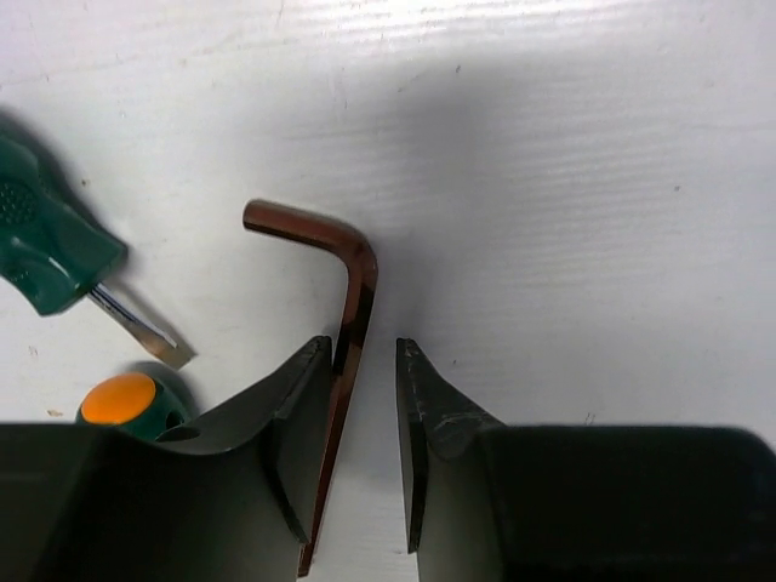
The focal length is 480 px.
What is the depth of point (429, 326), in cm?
14.6
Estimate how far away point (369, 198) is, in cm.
13.1
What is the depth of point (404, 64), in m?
0.115
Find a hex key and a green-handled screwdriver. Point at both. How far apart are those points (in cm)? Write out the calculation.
Hex key: pixel (273, 218), depth: about 13.4 cm
Green-handled screwdriver: pixel (57, 255), depth: about 12.9 cm
Gap across the image: about 5.9 cm
Depth gap = 13.4 - 12.9 = 0.5 cm
Straight-line distance = sqrt(gap across the image^2 + depth gap^2) = sqrt(5.9^2 + 0.5^2) = 5.9 cm
